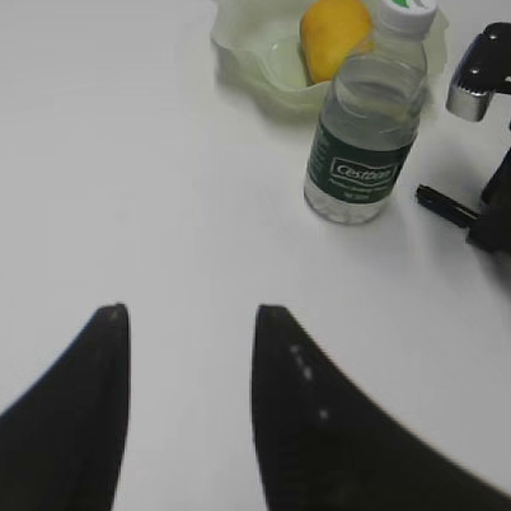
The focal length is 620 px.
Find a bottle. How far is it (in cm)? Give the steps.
Location: (373, 104)
Edges: (329, 88), (418, 118)
Size in pixels = √((418 - 329)² + (118 - 88)²) = 94 px
True size ≈ 5.7 cm
Depth = focal length · true size / size in pixels = 620 · 5.7 / 94 = 37.6 cm
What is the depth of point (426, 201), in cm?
46.8
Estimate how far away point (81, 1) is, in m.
0.646
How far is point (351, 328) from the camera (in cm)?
39.7
